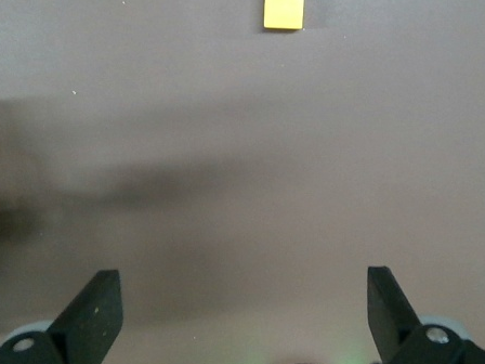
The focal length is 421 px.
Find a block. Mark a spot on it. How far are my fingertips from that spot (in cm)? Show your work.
Where the fingertips would meet: at (244, 274), depth ≈ 16.4 cm
Block: at (284, 9), depth ≈ 54.3 cm
Forward = object depth - fingertip depth = 54.3 - 16.4 = 37.9 cm
Right of the fingertips ≈ 2.6 cm
Down from the fingertips ≈ -20.6 cm
Total distance = √(forward² + right² + down²) = √(37.9² + 2.6² + (-20.6)²) = 43.2 cm
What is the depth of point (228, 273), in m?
0.673
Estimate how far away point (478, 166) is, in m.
0.627
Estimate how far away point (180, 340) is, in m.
0.702
